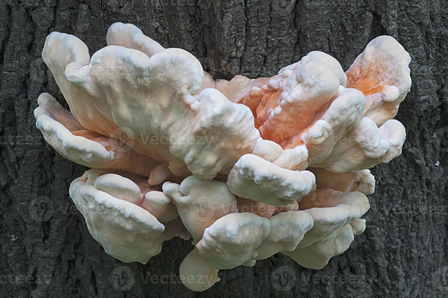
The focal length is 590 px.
Input: Give me the depth of the chicken-of-the-woods mushroom.
(A) 0.768 m
(B) 0.533 m
Output: B
Input: What is the Euclidean distance between the chicken-of-the-woods mushroom @ (222,149) and the spot at pixel (120,61)?
(A) 0.120 m
(B) 0.507 m
(C) 1.042 m
(D) 0.247 m
Output: A
Input: What's the camera's distance to the spot at pixel (120,61)?
(A) 0.524 m
(B) 0.885 m
Output: A
Input: Which one is closer to the lens, the spot at pixel (269,228) or the spot at pixel (148,28), in this image?
(A) the spot at pixel (269,228)
(B) the spot at pixel (148,28)
Output: A
Input: How far away does the spot at pixel (390,103) sit from the point where this was shot?
(A) 0.592 m
(B) 0.317 m
Output: A
